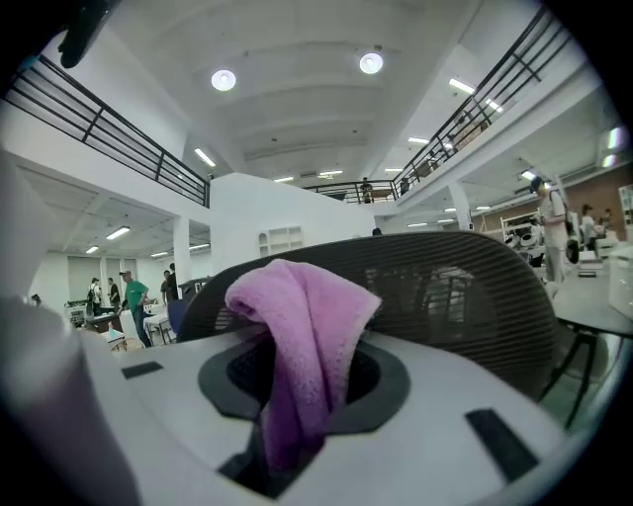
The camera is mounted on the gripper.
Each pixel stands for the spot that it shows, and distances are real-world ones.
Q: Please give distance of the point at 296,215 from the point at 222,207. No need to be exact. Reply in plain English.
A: The real-world distance between the point at 296,215 and the point at 222,207 is approximately 1.8 metres.
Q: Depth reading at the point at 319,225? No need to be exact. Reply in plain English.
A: The point at 319,225 sits 3.0 metres from the camera.
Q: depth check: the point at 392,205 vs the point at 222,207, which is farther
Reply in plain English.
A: Comparing the point at 222,207 and the point at 392,205, the more distant object is the point at 392,205.
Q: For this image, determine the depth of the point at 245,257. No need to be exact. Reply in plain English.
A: The depth of the point at 245,257 is 3.0 metres.
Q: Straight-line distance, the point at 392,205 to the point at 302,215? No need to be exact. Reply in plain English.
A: Measured in 3D, the distance from the point at 392,205 to the point at 302,215 is 3.5 metres.
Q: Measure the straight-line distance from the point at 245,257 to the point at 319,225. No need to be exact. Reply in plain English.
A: As the crow flies, the point at 245,257 to the point at 319,225 is 1.7 metres.
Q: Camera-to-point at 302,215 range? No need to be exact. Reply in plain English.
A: As far as I can tell, the point at 302,215 is 3.0 metres from the camera.
